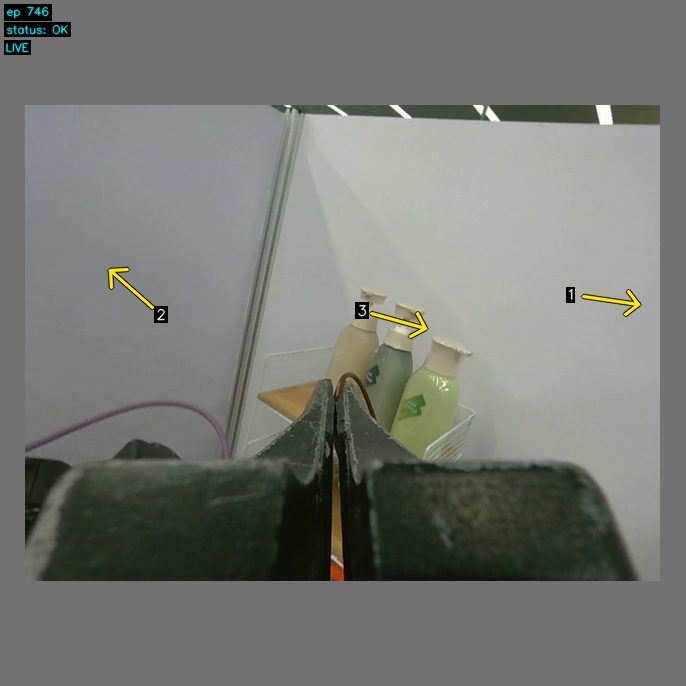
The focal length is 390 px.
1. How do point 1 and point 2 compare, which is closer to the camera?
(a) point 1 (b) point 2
a
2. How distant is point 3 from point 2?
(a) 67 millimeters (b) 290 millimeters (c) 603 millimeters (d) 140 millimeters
c
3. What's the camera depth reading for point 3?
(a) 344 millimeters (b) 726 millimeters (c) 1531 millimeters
b
